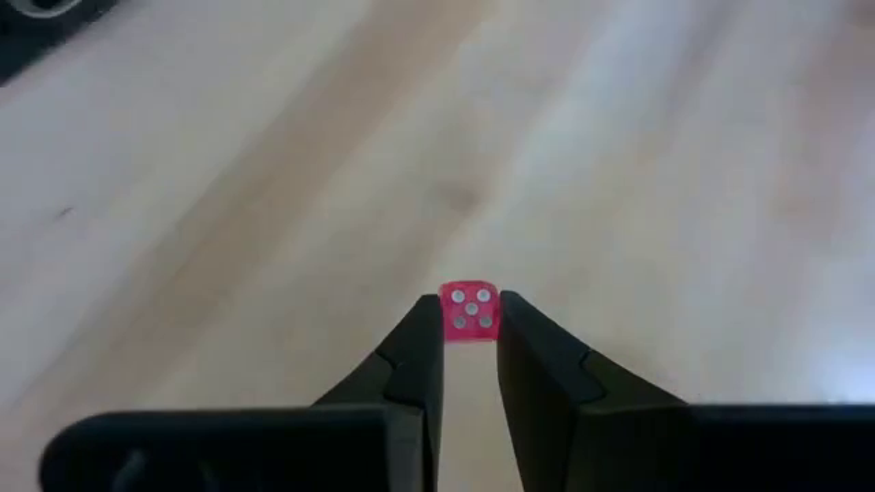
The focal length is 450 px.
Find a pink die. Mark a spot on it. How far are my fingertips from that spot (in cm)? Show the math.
Where the fingertips would meet: pixel (476, 321), depth ≈ 10.9 cm
Pink die: pixel (469, 295), depth ≈ 10.4 cm
Ahead = object depth − fingertip depth = 10.4 − 10.9 = -0.5 cm
Right of the fingertips ≈ -0.2 cm
Down from the fingertips ≈ -0.7 cm
Distance = √(ahead² + right² + down²) = √((-0.5)² + (-0.2)² + (-0.7)²) = 0.9 cm
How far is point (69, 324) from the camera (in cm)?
11.7
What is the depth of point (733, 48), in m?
0.20
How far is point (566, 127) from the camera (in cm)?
16.6
